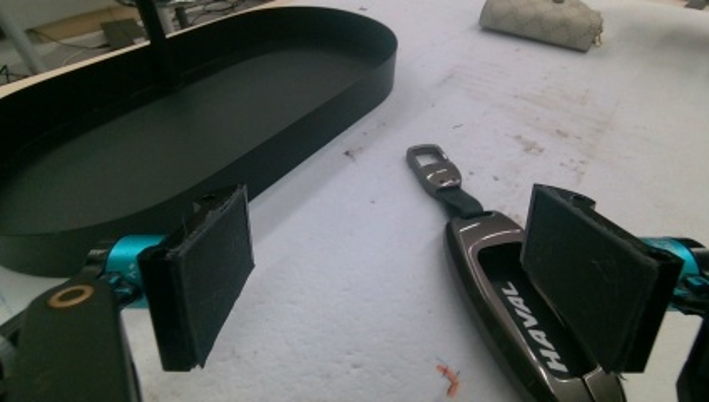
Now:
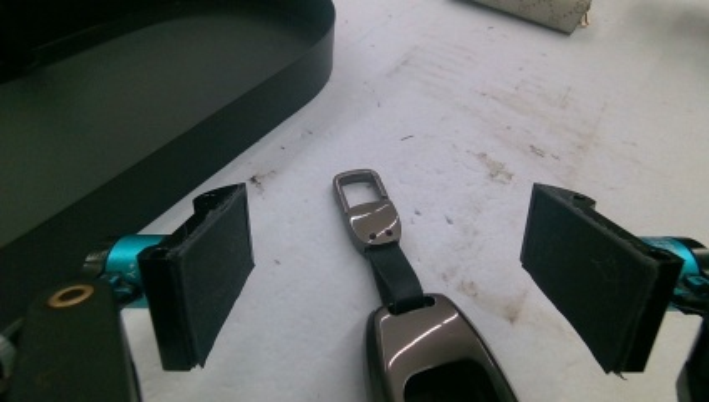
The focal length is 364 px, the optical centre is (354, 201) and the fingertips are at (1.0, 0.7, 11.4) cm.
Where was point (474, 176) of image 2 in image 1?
[512, 150]
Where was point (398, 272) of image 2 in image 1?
[464, 201]
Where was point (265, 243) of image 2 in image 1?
[362, 191]
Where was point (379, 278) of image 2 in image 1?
[450, 206]
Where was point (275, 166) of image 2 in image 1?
[361, 145]
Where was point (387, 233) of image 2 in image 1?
[452, 180]
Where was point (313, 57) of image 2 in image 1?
[377, 75]
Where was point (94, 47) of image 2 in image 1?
[216, 73]
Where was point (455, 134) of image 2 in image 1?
[495, 124]
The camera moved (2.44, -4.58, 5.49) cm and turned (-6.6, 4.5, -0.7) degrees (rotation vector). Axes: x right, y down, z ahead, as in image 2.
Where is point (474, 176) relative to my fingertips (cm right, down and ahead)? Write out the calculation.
In image 1: (512, 150)
Lens distortion: small
Corrected for the turn = (512, 150) rotated by (6.6, -4.5, 0.7) degrees = (483, 110)
Shift in y = 110 - 176 = -66 px
Pixels from centre = 110 - 201 = -91 px
Depth = (focal length * move down - pixels from centre * move ahead) / shift = (364 * (-4.58) - (-91) * 5.49) / (-66) = (-1667.12 - (-499.59)) / (-66) = -1167.53 / (-66) = 17.7 cm
Right of the camera = (x - centre x) * depth / focal length = (474 - 354) * 17.7 / 364 = 5.8 cm
Down from the camera = (y - centre y) * depth / focal length = (176 - 201) * 17.7 / 364 = -1.2 cm
Offset = (right, down, depth) - fingertips = (5.8, -1.2, 17.7) - (1.0, 0.7, 11.4) = (4.8, -1.9, 6.3) cm
Between the fingers? no
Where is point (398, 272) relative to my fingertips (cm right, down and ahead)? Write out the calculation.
In image 1: (464, 201)
Lens distortion: small
Corrected for the turn = (464, 201) rotated by (6.6, -4.5, 0.7) degrees = (434, 160)
Shift in y = 160 - 272 = -112 px
Pixels from centre = 160 - 201 = -41 px
Depth = (focal length * move down - pixels from centre * move ahead) / shift = (364 * (-4.58) - (-41) * 5.49) / (-112) = (-1667.12 - (-225.09)) / (-112) = -1442.03 / (-112) = 12.9 cm
Right of the camera = (x - centre x) * depth / focal length = (398 - 354) * 12.9 / 364 = 1.6 cm
Down from the camera = (y - centre y) * depth / focal length = (272 - 201) * 12.9 / 364 = 2.5 cm
Offset = (right, down, depth) - fingertips = (1.6, 2.5, 12.9) - (1.0, 0.7, 11.4) = (0.6, 1.8, 1.5) cm
Between the fingers? no
